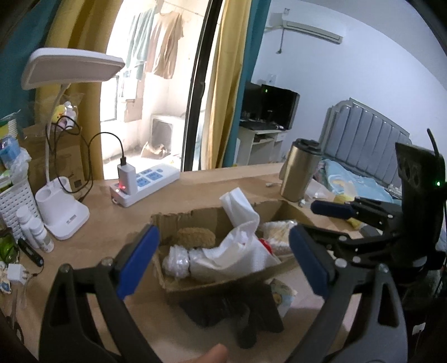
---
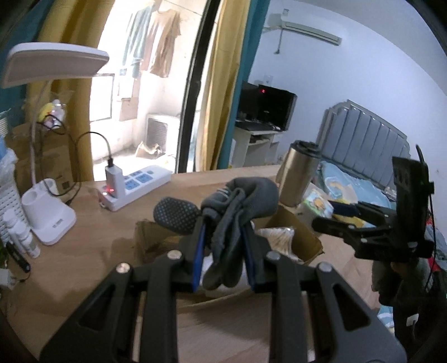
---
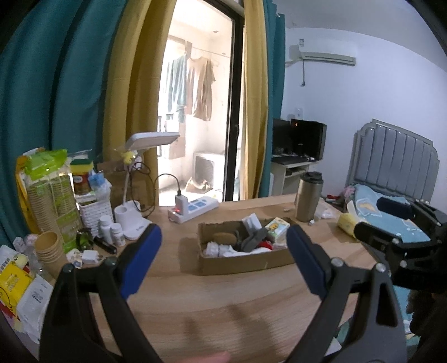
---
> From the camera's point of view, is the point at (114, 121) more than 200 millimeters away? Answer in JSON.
{"estimate": true}
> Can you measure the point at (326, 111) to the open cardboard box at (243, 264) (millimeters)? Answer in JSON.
{"estimate_mm": 2243}
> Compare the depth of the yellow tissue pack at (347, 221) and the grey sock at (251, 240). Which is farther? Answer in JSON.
{"estimate": "yellow tissue pack"}
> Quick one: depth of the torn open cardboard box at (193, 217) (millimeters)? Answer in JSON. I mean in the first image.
{"estimate_mm": 264}
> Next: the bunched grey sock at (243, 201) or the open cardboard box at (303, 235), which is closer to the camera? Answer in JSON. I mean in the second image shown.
{"estimate": "bunched grey sock"}
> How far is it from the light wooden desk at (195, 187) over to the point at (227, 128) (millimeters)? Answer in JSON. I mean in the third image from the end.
{"estimate_mm": 731}
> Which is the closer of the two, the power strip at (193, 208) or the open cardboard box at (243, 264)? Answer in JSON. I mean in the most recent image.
{"estimate": "open cardboard box"}
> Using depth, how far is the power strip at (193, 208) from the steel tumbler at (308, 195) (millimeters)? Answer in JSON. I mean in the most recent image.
{"estimate_mm": 393}
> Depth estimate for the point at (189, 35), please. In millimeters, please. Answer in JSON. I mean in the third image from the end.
{"estimate_mm": 1169}
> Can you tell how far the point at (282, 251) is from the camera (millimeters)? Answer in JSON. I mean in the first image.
{"estimate_mm": 247}
